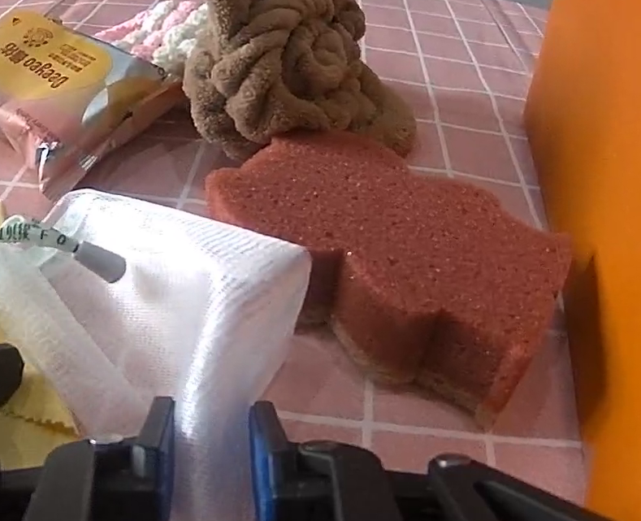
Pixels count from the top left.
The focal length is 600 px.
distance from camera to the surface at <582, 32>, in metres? 0.233m.
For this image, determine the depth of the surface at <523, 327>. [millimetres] 160mm.
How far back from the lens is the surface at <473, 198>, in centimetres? 20.4cm.
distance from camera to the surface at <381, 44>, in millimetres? 383mm.
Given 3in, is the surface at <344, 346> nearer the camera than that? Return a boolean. False
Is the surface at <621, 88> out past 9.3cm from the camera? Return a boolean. True
